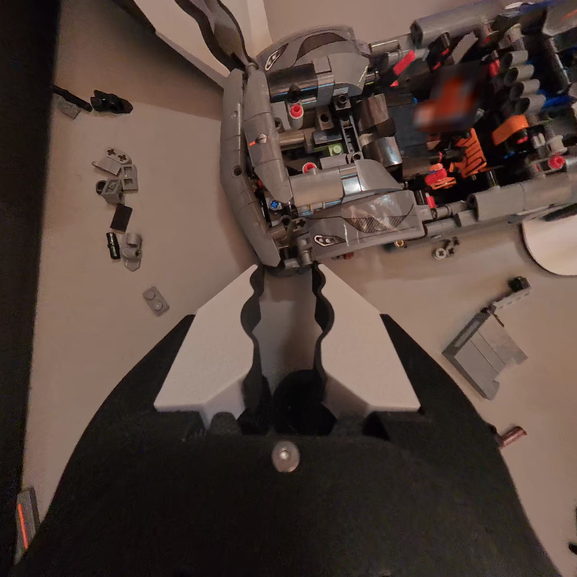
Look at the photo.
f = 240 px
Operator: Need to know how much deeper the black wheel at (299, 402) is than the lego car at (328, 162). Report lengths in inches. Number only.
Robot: 1.0
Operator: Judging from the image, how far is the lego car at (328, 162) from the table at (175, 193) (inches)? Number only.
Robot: 4.0
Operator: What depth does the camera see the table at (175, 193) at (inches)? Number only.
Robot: 6.3
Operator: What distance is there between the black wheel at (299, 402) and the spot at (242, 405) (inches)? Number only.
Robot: 3.4
